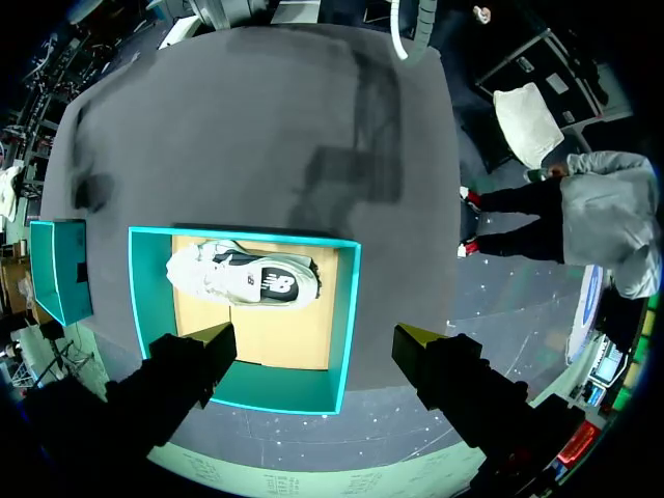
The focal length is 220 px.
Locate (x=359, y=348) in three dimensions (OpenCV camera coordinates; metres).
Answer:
(0.076, 0.217, 0.439)

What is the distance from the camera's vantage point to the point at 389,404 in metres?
1.222

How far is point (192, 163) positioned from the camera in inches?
15.26

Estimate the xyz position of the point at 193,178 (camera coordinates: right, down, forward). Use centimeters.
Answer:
(-27.8, -14.7, 39.1)

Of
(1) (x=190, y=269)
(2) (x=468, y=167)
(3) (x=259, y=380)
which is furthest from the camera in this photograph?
(2) (x=468, y=167)

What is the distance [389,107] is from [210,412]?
2.014 meters

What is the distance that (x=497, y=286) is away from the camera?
4.095ft

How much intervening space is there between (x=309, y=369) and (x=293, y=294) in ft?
0.645

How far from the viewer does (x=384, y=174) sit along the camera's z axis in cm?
42.1

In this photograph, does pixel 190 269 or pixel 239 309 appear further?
pixel 239 309

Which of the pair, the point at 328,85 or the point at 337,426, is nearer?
the point at 328,85

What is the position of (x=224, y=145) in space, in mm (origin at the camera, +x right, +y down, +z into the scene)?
(-210, -215, 391)

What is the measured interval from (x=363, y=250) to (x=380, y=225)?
60 millimetres

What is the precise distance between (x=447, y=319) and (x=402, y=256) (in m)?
0.210

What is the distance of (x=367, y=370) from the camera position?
44.4 cm

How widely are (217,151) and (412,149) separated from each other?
420 millimetres

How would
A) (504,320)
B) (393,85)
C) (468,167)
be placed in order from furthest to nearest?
1. (504,320)
2. (468,167)
3. (393,85)

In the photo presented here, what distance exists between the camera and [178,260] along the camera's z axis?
0.328m

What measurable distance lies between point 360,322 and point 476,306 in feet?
4.288

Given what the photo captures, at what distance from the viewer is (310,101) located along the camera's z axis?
39.7 cm

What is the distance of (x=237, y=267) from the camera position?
0.317 m

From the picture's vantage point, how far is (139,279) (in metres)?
0.281

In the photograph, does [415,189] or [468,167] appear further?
[468,167]
